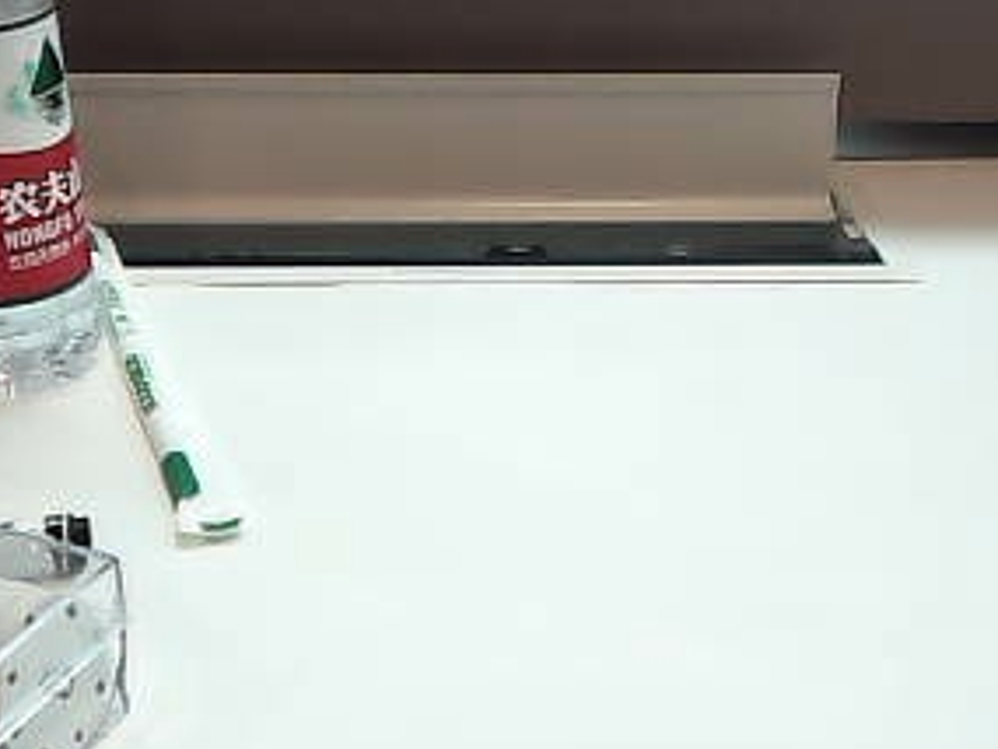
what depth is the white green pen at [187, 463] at 48.1 cm.
